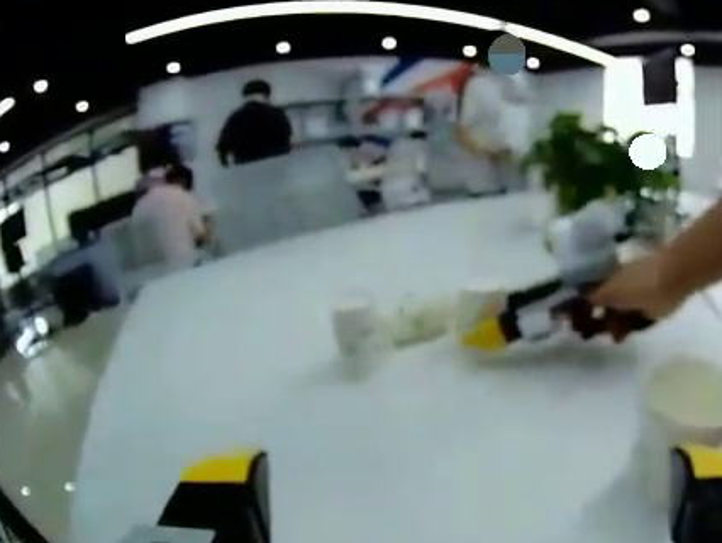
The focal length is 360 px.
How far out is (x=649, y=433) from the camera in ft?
0.47

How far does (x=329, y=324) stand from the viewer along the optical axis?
52.6 cm

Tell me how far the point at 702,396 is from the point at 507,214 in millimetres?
976

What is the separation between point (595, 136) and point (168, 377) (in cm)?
92.3

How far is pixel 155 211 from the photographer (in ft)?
5.79

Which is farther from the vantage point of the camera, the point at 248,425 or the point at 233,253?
the point at 233,253

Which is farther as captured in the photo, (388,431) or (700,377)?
(388,431)

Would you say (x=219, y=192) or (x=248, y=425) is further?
(x=219, y=192)

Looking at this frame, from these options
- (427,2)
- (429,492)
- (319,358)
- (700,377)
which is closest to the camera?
(700,377)

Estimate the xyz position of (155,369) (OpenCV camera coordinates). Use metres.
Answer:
(-0.333, 0.137, 0.485)

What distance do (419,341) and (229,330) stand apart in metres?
0.32

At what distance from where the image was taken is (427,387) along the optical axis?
0.35 metres

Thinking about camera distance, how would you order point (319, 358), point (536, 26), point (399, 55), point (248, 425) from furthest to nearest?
point (399, 55), point (536, 26), point (319, 358), point (248, 425)

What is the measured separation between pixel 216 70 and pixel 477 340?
5.31 meters

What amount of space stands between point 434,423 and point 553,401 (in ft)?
0.38

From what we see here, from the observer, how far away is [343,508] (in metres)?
0.23

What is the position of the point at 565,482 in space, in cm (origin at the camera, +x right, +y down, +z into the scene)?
(14.4, 15.9, 20.4)

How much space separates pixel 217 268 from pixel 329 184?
0.46 meters

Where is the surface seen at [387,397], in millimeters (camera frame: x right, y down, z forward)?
(23, 127, 350)

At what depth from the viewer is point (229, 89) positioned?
437.8 cm

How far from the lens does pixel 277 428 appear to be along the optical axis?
0.33 m

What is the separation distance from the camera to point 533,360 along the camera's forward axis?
1.171ft

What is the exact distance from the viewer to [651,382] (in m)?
0.16
